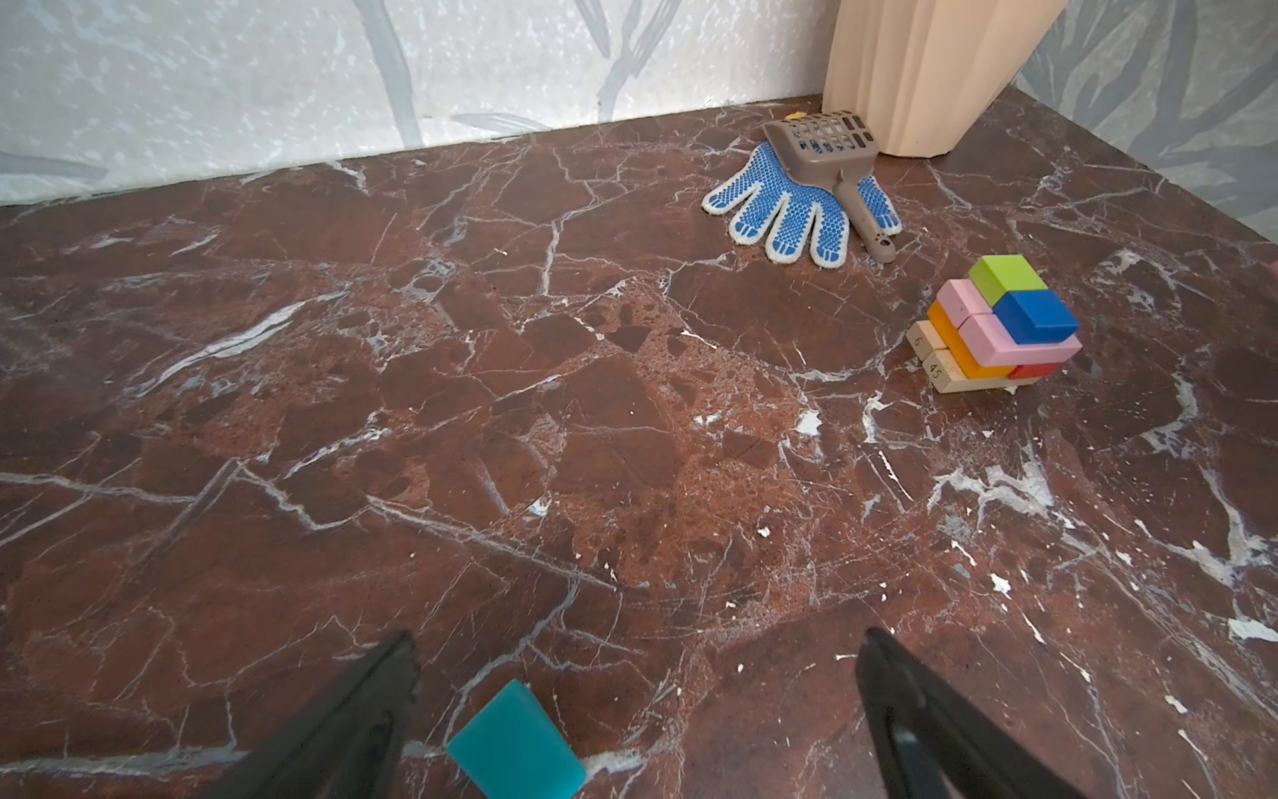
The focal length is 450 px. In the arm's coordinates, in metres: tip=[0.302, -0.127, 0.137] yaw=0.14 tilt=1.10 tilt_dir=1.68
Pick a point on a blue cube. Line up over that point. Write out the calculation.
Blue cube: at (1036, 317)
Spot straight below the gripper: (614, 707)
Offset right in the image ≈ 0.245 m
Offset up in the image ≈ 0.177 m
Image right, in the arm's axes = (cos(yaw), sin(yaw)) = (cos(0.14), sin(0.14)) = (0.990, 0.140)
Image up, in the arm's axes = (-sin(yaw), cos(yaw)) = (-0.140, 0.990)
Move = offset right × image right + offset up × image up = 0.245 × (0.990, 0.140) + 0.177 × (-0.140, 0.990) = (0.218, 0.210) m
New position = tip + move = (0.302, -0.127) + (0.218, 0.210) = (0.520, 0.083) m
Length of the move = √(0.218² + 0.210²) = 0.303 m
Lined up before moving (within 0.02 m)? 0.303 ≥ 0.02, so no
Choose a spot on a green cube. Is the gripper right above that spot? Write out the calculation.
Green cube: at (1000, 273)
Spot straight below the gripper: (614, 707)
Offset right in the image ≈ 0.241 m
Offset up in the image ≈ 0.213 m
Image right, in the arm's axes = (cos(yaw), sin(yaw)) = (cos(0.14), sin(0.14)) = (0.990, 0.140)
Image up, in the arm's axes = (-sin(yaw), cos(yaw)) = (-0.140, 0.990)
Move = offset right × image right + offset up × image up = 0.241 × (0.990, 0.140) + 0.213 × (-0.140, 0.990) = (0.209, 0.245) m
New position = tip + move = (0.302, -0.127) + (0.209, 0.245) = (0.511, 0.118) m
Length of the move = √(0.209² + 0.245²) = 0.322 m
Lined up (within 0.02 m)? 0.322 ≥ 0.02, so no
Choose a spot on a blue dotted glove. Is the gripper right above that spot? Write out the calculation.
Blue dotted glove: at (801, 206)
Spot straight below the gripper: (614, 707)
Offset right in the image ≈ 0.160 m
Offset up in the image ≈ 0.351 m
Image right, in the arm's axes = (cos(yaw), sin(yaw)) = (cos(0.14), sin(0.14)) = (0.990, 0.140)
Image up, in the arm's axes = (-sin(yaw), cos(yaw)) = (-0.140, 0.990)
Move = offset right × image right + offset up × image up = 0.160 × (0.990, 0.140) + 0.351 × (-0.140, 0.990) = (0.109, 0.370) m
New position = tip + move = (0.302, -0.127) + (0.109, 0.370) = (0.411, 0.243) m
Length of the move = √(0.109² + 0.370²) = 0.386 m
Lined up (within 0.02 m)? 0.386 ≥ 0.02, so no
